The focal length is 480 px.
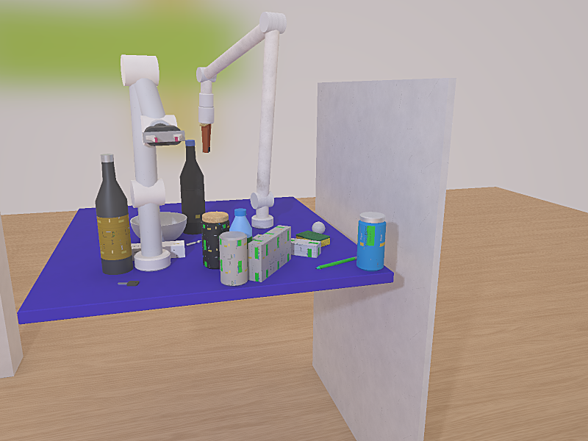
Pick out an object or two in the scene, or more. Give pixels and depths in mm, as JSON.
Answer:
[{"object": "box", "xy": [269, 253], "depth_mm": 1204}, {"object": "jar", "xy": [371, 241], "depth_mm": 1229}, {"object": "bottle", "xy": [192, 191], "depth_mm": 1529}]

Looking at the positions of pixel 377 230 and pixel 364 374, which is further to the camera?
pixel 364 374

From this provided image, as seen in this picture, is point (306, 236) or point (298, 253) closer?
point (298, 253)

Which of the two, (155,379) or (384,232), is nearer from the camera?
(384,232)

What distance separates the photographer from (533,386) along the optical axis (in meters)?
2.239

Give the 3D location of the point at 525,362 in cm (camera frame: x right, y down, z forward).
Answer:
(117.5, 72.1, 243.8)

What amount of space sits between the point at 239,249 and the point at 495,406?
1581mm

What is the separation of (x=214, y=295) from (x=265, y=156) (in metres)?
0.586

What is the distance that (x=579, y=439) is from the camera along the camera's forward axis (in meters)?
1.901

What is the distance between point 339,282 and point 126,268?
54.6 cm

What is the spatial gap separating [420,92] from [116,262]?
0.902m

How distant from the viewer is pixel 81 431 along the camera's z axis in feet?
6.327

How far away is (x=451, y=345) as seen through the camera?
2603mm

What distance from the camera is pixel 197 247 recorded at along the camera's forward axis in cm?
144.1

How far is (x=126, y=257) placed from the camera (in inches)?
48.37

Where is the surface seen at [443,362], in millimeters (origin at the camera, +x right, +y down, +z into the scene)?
(757, 719, 2434)

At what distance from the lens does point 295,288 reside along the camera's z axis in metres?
1.187

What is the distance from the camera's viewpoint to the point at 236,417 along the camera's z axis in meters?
2.016
